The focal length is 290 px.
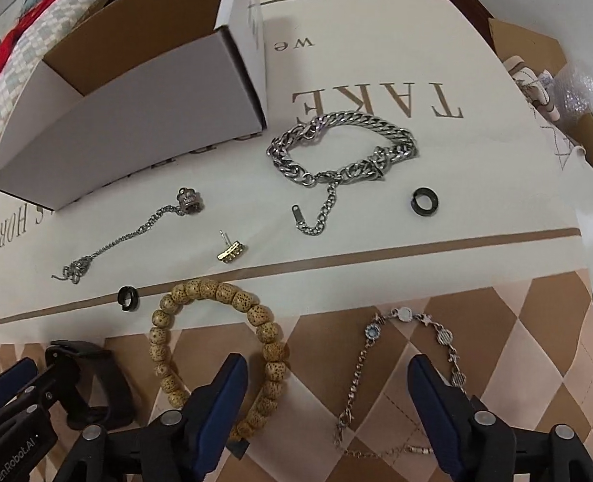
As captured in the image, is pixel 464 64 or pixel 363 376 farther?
pixel 464 64

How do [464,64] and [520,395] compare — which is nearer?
[520,395]

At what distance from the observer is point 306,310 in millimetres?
128

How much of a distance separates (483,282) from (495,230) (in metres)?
0.028

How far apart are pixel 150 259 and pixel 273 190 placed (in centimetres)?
7.5

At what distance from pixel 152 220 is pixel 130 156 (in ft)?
0.136

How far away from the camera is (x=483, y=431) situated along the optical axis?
0.057 meters

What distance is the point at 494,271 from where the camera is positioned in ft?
0.388

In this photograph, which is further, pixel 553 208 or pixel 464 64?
pixel 464 64

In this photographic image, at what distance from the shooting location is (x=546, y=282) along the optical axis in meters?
0.112

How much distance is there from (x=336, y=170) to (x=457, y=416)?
117 mm

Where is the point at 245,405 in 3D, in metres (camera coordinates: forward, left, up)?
(0.122, 0.026, -0.076)

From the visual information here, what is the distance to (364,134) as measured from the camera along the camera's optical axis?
0.143m

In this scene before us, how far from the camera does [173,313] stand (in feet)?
0.449

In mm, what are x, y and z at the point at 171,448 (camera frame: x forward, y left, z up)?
(59, 36, -53)

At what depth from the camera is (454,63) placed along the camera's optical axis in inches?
5.88

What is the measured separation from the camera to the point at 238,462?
11.5cm
